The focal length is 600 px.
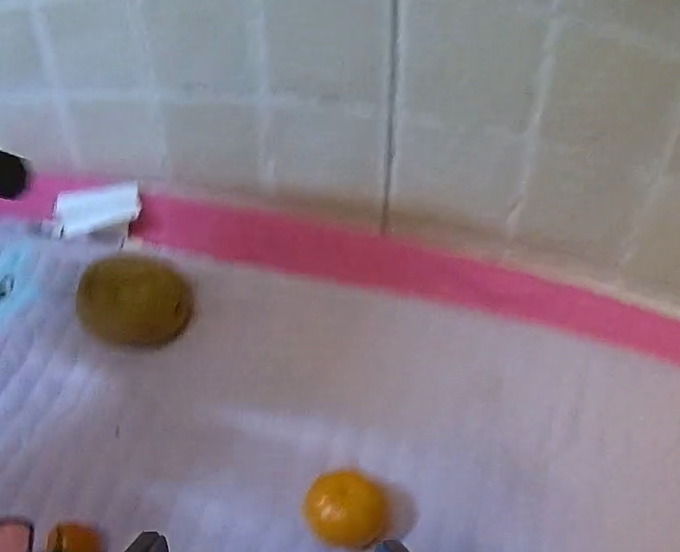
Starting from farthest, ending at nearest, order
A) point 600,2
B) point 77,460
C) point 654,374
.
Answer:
point 654,374
point 77,460
point 600,2

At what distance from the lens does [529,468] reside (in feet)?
0.93

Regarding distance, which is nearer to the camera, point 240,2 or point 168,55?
point 240,2

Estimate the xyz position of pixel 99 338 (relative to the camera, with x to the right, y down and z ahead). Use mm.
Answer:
(-145, 35, 339)

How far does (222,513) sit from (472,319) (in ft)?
0.58

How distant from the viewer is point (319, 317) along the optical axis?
1.137ft

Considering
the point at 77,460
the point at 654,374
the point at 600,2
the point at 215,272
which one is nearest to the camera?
the point at 600,2

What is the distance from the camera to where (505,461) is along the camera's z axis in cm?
28.8

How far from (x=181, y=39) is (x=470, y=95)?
168 millimetres

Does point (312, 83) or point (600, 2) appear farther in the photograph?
point (312, 83)

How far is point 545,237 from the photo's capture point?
359 mm

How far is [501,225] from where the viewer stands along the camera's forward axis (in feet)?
1.19

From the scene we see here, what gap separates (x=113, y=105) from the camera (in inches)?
14.73

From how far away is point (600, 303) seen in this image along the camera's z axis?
0.34 m

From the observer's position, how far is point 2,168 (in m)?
0.23

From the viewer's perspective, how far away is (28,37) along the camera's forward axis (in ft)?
1.13

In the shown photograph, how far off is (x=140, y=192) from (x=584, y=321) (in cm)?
29.8

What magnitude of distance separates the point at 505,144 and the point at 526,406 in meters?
0.15

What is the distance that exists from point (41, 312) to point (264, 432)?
173 millimetres

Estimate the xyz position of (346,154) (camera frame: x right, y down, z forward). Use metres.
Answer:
(0.005, -0.075, 0.361)

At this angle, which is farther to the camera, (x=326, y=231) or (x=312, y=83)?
(x=326, y=231)

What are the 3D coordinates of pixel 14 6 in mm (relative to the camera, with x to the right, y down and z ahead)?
(-205, -193, 330)

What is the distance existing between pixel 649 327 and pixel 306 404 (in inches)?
8.49
